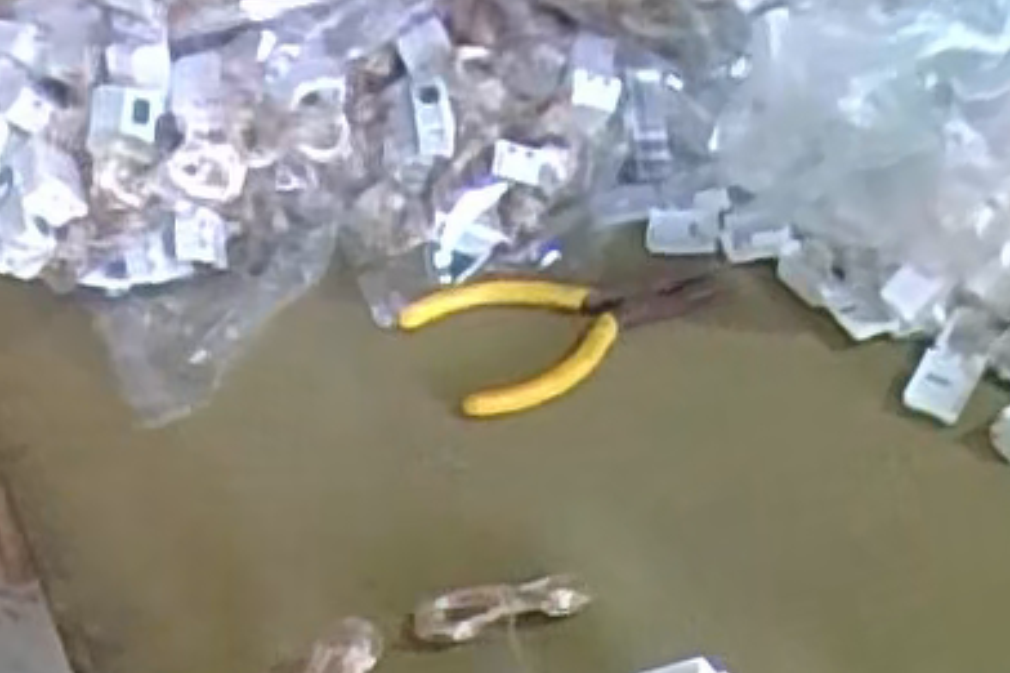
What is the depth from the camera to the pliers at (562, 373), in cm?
55.4
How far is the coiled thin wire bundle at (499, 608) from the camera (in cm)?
44.6
